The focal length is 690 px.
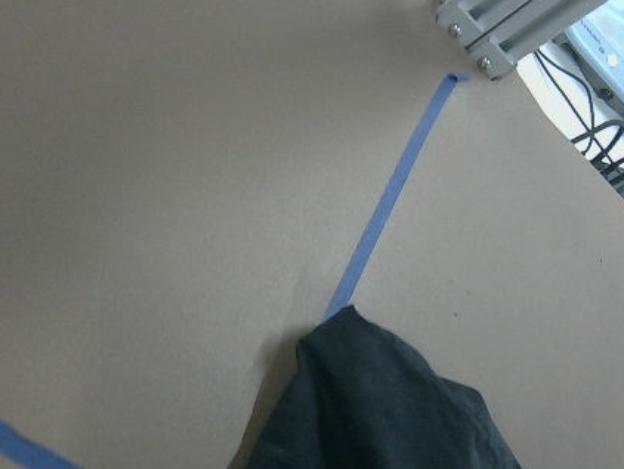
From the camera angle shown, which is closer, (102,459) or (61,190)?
(102,459)

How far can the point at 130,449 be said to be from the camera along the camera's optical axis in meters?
0.285

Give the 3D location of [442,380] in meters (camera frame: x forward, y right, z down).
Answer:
(0.369, 0.072, 0.080)

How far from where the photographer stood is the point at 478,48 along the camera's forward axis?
49.1 cm

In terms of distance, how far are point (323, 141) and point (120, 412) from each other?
190mm

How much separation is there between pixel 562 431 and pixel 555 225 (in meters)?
0.154

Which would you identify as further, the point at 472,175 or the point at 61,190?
the point at 472,175

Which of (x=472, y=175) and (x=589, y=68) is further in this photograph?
(x=589, y=68)

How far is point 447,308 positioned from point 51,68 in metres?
0.244

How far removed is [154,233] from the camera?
0.327 metres

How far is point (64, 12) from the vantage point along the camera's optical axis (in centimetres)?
34.1

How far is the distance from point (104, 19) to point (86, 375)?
17.4cm

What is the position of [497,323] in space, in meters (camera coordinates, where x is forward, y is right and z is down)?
(0.427, 0.118, 0.056)

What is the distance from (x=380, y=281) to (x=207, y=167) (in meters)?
0.113

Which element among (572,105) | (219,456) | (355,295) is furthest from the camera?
(572,105)

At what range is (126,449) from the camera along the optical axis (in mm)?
285

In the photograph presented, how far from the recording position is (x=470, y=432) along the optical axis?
1.145ft

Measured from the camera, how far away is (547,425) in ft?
1.382

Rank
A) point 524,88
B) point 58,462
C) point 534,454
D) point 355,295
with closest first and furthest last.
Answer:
point 58,462, point 355,295, point 534,454, point 524,88

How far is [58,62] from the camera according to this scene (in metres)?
0.330

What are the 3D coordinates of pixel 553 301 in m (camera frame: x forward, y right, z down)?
(0.470, 0.170, 0.047)

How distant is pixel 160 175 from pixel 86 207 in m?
0.040

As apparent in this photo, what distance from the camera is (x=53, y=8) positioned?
1.111 feet
